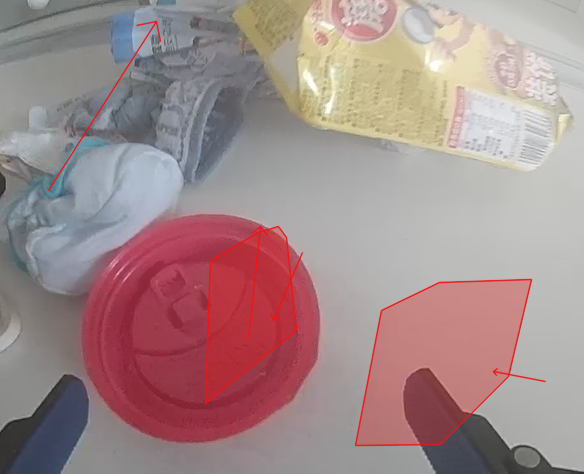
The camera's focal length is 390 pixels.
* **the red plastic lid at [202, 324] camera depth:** 14.0 centimetres
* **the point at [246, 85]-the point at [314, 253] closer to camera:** the point at [314, 253]
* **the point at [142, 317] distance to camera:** 14.0 centimetres
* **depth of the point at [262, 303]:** 14.4 centimetres
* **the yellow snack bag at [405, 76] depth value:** 14.1 centimetres
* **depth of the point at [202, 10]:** 17.9 centimetres
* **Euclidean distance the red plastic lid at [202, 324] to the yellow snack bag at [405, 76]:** 12.4 centimetres
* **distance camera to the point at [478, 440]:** 7.1 centimetres
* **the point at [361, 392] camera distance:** 13.0 centimetres
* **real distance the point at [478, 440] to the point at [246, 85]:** 17.7 centimetres
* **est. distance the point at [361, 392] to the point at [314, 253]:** 5.9 centimetres
